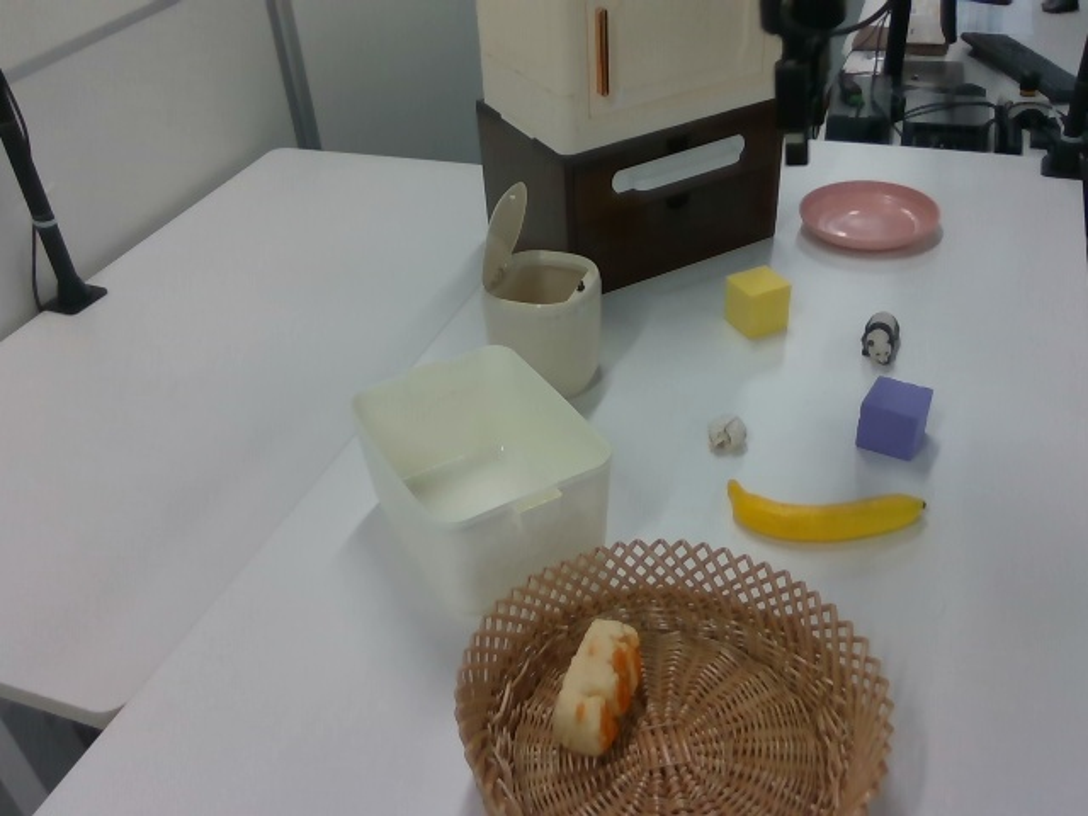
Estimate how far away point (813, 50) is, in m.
0.92
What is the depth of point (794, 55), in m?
0.91
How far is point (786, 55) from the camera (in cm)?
91.0
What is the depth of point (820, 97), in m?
1.00
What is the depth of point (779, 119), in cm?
91.3
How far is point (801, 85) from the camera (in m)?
0.89
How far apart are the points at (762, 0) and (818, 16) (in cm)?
5.2
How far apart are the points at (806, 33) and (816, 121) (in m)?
0.14
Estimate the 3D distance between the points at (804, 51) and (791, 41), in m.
0.01
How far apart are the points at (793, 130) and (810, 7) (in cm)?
10.1
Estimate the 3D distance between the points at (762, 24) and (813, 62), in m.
0.06
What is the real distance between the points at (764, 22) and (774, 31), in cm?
1.5
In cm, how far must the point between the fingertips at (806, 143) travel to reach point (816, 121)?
4.2
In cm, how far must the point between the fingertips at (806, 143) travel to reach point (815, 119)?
4.3
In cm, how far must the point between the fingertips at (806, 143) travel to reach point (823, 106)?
4.7
